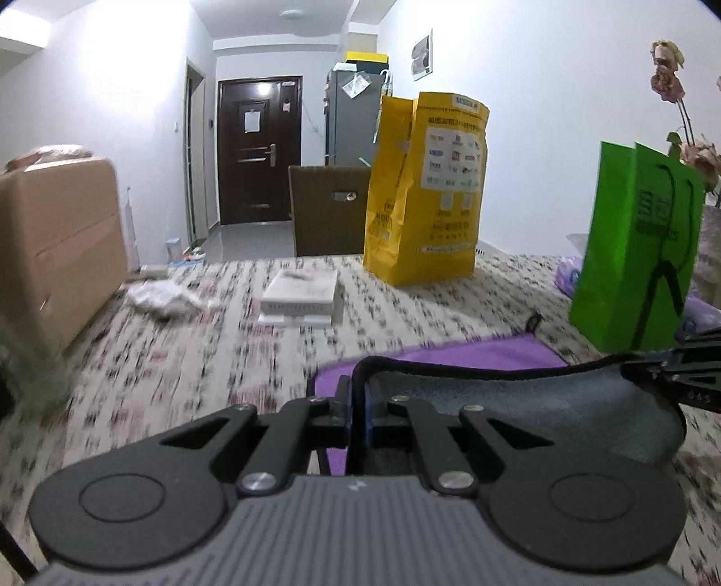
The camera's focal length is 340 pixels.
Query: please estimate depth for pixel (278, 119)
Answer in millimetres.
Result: It's 4019mm away.
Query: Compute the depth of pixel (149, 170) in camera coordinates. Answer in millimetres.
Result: Roughly 2132mm.
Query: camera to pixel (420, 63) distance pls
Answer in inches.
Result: I'd say 76.3in.
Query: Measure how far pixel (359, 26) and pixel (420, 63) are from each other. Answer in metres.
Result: About 1.670m, straight-line.
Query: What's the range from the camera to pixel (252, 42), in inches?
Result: I'd say 130.5in.
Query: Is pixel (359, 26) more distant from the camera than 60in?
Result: Yes
